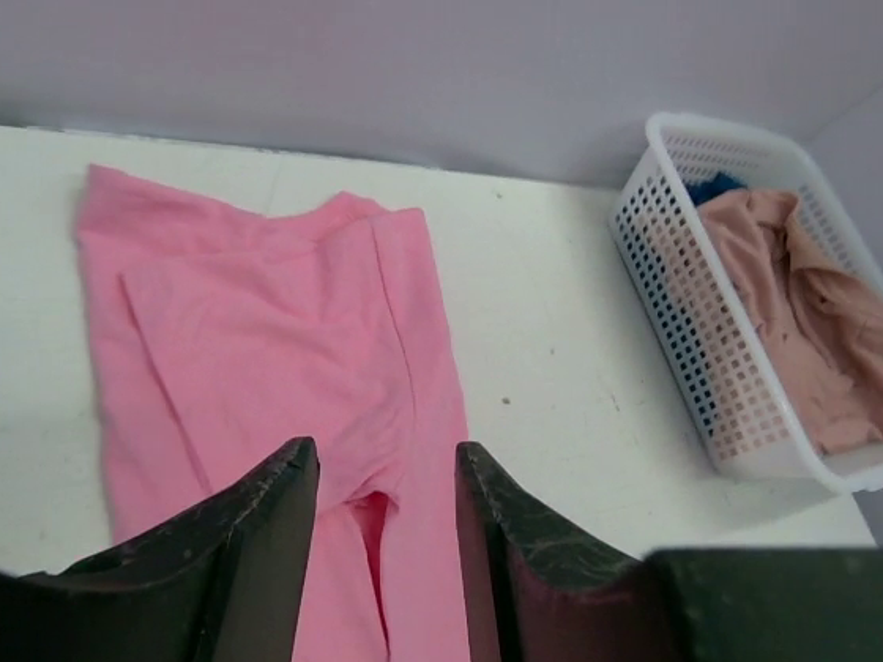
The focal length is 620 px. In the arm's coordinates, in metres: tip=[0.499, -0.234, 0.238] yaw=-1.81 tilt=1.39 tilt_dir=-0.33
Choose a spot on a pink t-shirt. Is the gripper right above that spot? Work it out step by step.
Pink t-shirt: pixel (248, 331)
Where the gripper would land: (210, 592)
Gap right in the image: about -0.001 m
Gap up in the image: about 0.160 m
Image right, in the arm's axes = (cos(yaw), sin(yaw)) = (cos(-1.81), sin(-1.81)) = (-0.237, -0.972)
Image up, in the arm's axes = (-sin(yaw), cos(yaw)) = (0.972, -0.237)
Move = gap right * image right + gap up * image up = -0.001 * (-0.237, -0.972) + 0.160 * (0.972, -0.237) = (0.156, -0.037) m
New position = tip + move = (0.499, -0.234) + (0.156, -0.037) = (0.655, -0.271) m
Distance to move = sqrt(0.156^2 + (-0.037)^2) = 0.160 m
Lined up (within 0.02 m)? 0.160 >= 0.02, so no
